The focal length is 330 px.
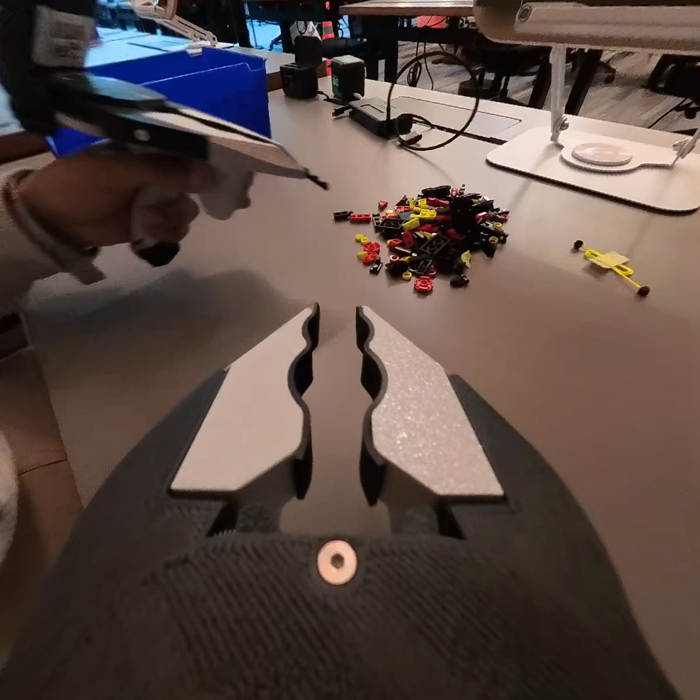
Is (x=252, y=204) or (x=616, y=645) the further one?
(x=252, y=204)

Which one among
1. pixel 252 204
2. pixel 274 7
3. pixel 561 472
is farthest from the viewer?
pixel 274 7

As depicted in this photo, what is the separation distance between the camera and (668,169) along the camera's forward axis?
379 millimetres

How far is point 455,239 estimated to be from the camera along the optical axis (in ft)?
0.977

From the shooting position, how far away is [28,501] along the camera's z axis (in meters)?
0.180

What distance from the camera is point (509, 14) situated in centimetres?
31.9

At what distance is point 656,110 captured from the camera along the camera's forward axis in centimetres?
245.8

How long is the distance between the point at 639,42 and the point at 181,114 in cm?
37.4

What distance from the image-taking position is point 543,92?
1644 millimetres

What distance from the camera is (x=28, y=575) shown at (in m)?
0.159

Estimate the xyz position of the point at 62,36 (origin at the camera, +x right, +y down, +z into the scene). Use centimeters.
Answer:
(-17.2, -18.7, 18.0)

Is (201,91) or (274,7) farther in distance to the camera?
(274,7)

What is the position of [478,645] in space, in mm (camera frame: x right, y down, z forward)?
(16, 38, 44)

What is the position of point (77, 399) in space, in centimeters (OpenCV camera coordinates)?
(-18.6, 3.3, 21.5)

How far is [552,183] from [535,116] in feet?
0.811

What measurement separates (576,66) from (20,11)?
4.335m

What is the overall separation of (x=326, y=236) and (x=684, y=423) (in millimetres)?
299

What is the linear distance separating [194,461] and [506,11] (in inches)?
18.90

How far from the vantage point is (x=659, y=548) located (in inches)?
6.14

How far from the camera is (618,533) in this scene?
160 mm

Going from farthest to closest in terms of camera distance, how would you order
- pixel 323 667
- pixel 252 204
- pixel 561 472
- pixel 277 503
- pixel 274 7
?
pixel 274 7, pixel 252 204, pixel 561 472, pixel 277 503, pixel 323 667

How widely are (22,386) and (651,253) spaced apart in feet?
1.695
